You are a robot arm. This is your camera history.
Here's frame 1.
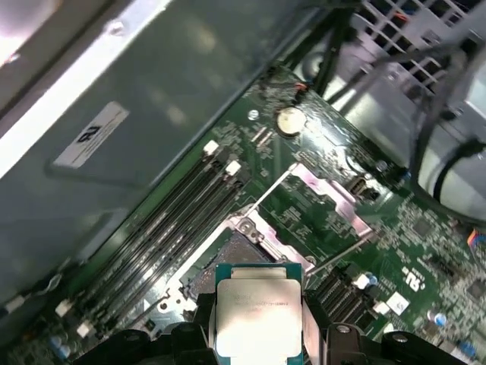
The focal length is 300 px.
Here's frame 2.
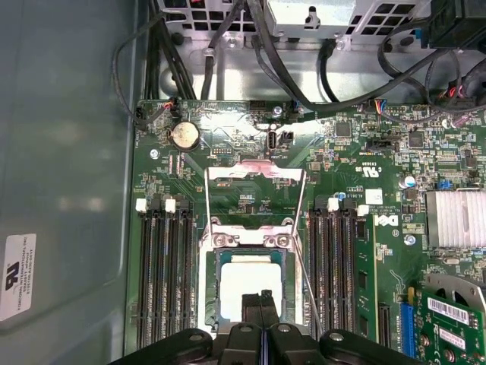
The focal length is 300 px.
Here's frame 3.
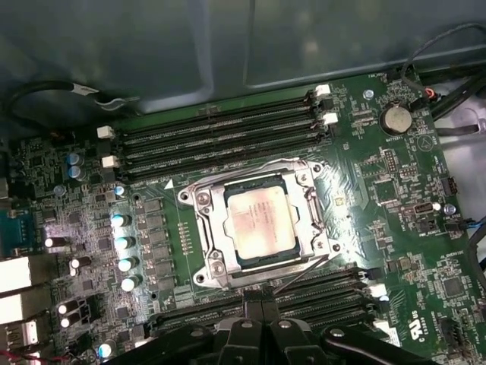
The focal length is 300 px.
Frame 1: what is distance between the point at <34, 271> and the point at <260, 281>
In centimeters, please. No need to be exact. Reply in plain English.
approx 12 cm
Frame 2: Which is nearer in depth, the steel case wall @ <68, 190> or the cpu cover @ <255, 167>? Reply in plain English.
Should be the steel case wall.
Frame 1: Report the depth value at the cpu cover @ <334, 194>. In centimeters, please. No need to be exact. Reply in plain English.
That's 22 cm.
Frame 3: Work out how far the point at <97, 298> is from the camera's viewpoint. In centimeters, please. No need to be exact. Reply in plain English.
I'd say 19 cm.
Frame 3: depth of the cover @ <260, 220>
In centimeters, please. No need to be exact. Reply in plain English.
Its depth is about 20 cm.
